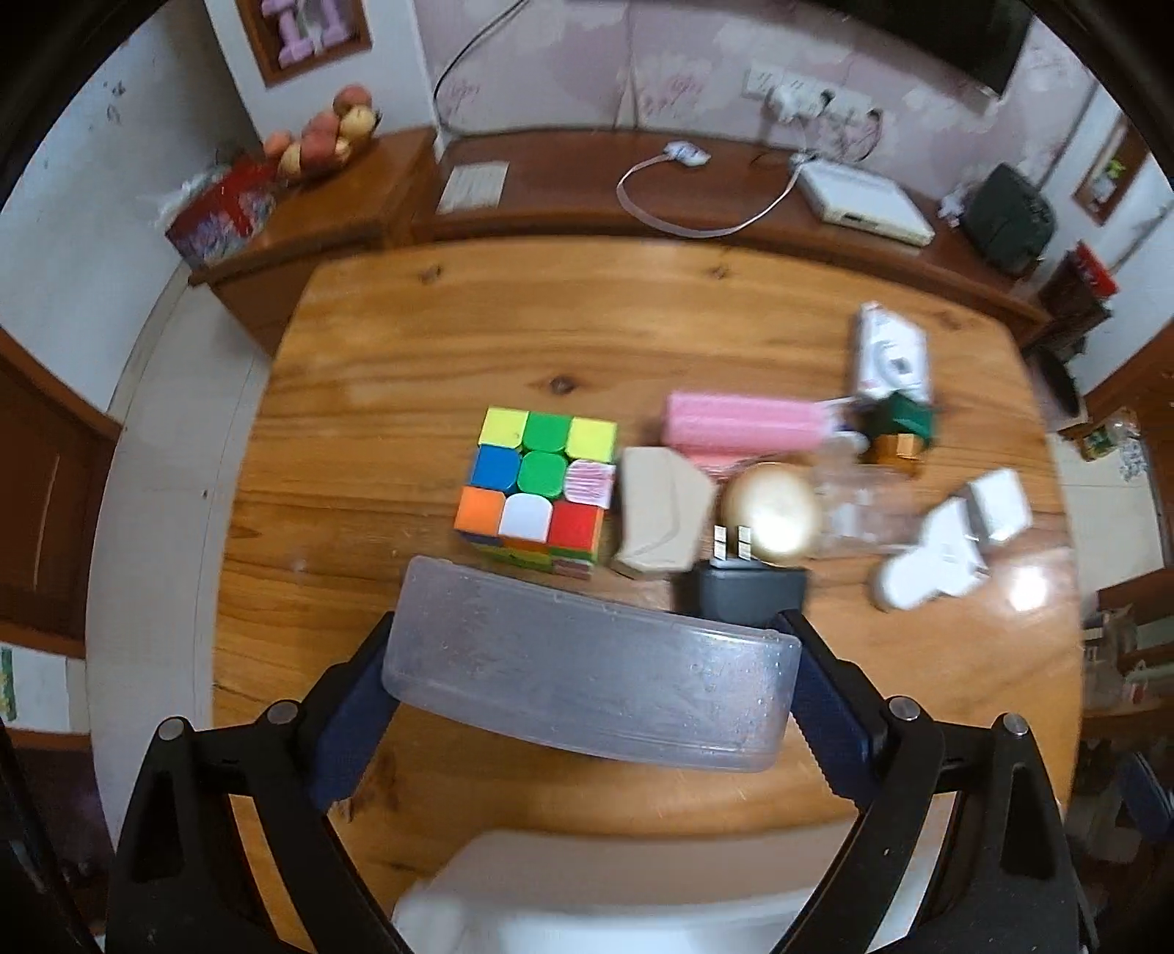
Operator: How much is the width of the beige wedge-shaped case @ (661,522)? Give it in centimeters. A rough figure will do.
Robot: It measures about 4 centimeters.
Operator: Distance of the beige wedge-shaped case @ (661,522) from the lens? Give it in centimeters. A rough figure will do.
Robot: It's about 20 centimeters away.
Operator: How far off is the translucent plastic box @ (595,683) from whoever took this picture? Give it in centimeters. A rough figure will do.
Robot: Around 9 centimeters.
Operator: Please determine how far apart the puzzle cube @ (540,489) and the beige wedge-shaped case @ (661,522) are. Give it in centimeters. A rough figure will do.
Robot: roughly 6 centimeters
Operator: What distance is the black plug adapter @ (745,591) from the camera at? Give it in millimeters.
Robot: Somewhere near 185 millimeters.
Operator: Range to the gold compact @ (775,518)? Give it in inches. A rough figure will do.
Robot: About 8 inches from the camera.
